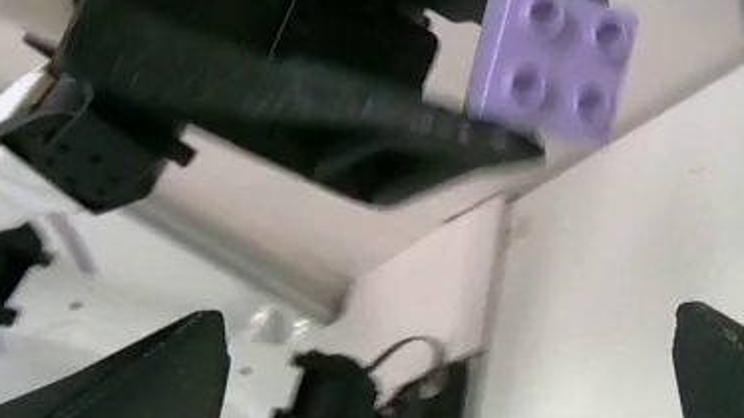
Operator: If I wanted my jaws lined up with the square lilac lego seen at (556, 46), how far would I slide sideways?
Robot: Roughly 0.023 meters to the right for the square lilac lego seen at (556, 46).
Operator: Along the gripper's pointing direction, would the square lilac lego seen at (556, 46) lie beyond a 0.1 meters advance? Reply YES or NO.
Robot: NO
